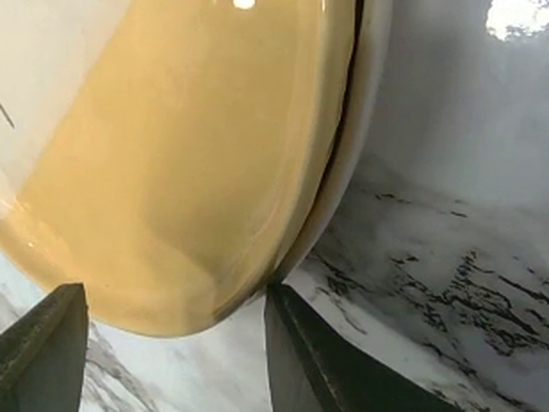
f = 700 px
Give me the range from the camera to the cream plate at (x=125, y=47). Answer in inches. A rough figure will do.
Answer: 6
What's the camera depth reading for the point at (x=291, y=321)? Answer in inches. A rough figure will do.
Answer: 5
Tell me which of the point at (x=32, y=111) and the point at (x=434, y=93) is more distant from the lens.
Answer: point at (x=32, y=111)
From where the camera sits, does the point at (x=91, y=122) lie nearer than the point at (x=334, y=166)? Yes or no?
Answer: no
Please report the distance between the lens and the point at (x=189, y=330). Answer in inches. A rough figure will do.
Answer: 7
